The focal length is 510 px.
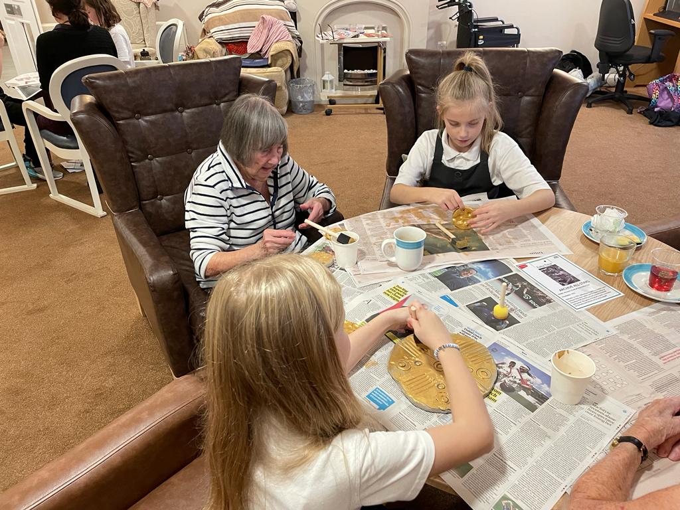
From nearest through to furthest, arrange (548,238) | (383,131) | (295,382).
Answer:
(295,382)
(548,238)
(383,131)

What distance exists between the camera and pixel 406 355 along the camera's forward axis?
1097 millimetres

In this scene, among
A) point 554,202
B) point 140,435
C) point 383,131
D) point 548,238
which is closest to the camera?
point 140,435

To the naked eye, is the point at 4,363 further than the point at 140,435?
Yes

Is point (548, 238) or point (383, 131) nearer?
point (548, 238)

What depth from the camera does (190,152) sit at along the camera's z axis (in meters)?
2.01

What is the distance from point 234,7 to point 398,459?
4879mm

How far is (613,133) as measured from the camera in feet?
14.3

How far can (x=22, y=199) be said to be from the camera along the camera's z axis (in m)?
3.51

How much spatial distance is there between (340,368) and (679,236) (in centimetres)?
139

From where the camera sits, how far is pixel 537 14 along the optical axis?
17.5 ft

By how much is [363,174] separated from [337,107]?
1.57 meters

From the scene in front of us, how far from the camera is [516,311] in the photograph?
123cm

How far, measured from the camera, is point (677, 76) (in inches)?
171

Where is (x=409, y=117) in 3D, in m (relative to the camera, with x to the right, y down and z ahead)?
(0.30, -0.59, 2.19)

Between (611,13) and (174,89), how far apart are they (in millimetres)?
4194

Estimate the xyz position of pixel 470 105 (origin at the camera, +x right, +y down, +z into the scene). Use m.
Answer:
(0.43, -0.49, 1.67)

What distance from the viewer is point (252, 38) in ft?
15.2

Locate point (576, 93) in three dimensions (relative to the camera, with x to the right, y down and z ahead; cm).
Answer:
(97, -66, 209)

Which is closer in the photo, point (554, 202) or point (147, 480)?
point (147, 480)

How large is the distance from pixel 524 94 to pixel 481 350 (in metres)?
1.51

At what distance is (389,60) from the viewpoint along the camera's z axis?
5.35 meters

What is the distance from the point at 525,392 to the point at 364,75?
15.2 ft
